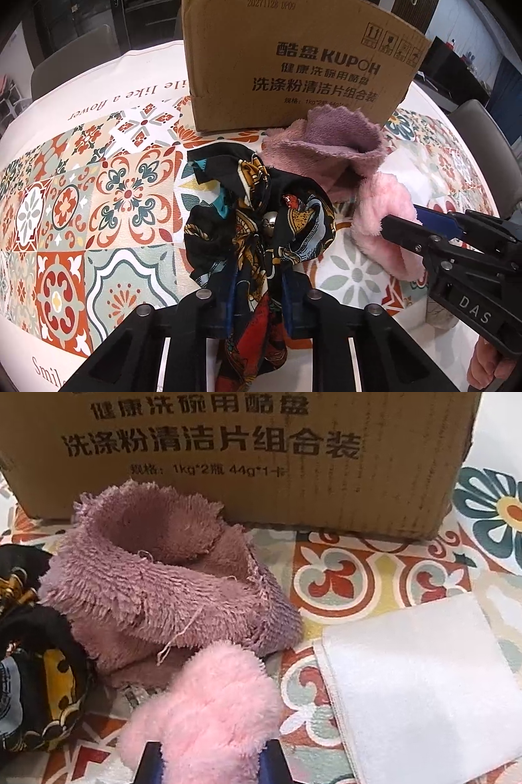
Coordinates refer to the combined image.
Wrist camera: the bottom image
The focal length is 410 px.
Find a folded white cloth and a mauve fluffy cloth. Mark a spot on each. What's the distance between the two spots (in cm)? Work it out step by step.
Folded white cloth: at (424, 699), depth ≈ 14.3 cm
Mauve fluffy cloth: at (165, 586), depth ≈ 12.4 cm
Gap in the image plane ≈ 10.4 cm
Depth gap = 14.3 - 12.4 = 1.9 cm
Straight-line distance = sqrt(gap in the image plane^2 + depth gap^2) = sqrt(10.4^2 + 1.9^2) = 10.6 cm
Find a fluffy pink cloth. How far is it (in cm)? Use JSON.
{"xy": [212, 773], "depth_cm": 10.3}
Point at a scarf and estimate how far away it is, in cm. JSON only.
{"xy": [5, 653], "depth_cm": 13.8}
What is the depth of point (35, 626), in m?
0.143
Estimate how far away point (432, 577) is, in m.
0.173
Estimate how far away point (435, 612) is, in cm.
15.8
